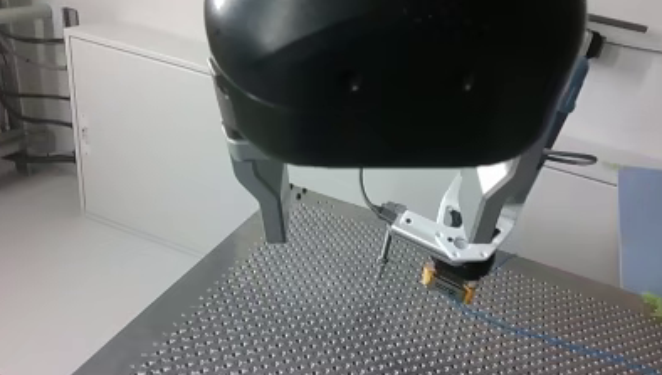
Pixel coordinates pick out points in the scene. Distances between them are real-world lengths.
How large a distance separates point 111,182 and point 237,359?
147.2cm

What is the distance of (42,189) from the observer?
218.3 cm

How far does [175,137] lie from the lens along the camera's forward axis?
5.636 feet

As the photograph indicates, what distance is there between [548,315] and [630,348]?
123mm

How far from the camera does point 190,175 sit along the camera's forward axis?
176.2cm

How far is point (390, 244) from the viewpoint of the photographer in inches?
35.93

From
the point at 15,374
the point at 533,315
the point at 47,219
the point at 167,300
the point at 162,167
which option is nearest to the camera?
the point at 167,300

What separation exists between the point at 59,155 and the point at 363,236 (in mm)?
1785

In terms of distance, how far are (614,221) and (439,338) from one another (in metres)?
0.920

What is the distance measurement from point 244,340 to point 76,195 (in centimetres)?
180.4

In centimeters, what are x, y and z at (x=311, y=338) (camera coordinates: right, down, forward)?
(-2.6, 20.1, 67.3)

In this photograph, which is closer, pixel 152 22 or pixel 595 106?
pixel 595 106

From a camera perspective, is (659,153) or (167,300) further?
(659,153)

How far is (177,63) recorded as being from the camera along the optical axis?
1.603 metres

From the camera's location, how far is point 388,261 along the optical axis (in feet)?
2.835

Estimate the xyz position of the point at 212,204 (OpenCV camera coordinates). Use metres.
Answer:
(-0.411, 0.059, 1.780)

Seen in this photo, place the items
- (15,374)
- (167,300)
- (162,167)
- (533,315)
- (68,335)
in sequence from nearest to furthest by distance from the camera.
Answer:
(167,300)
(533,315)
(15,374)
(68,335)
(162,167)

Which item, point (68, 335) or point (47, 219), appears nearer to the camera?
point (68, 335)

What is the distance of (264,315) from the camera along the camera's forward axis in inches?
27.60

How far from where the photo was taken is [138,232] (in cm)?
196.0

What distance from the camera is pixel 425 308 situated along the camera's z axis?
0.769 meters

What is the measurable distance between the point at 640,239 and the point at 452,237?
2.720 feet

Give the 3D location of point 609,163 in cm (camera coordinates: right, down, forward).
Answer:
(78.7, -6.6, 144.1)
